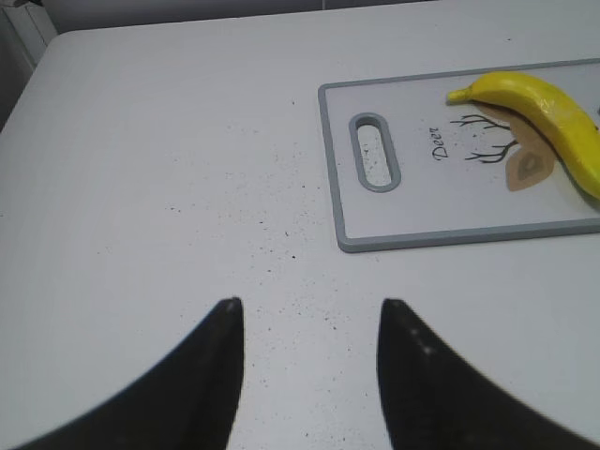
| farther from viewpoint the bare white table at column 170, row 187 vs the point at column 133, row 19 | the point at column 133, row 19 |
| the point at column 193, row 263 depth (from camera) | 40cm |
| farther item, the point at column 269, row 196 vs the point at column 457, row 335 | the point at column 269, row 196 |
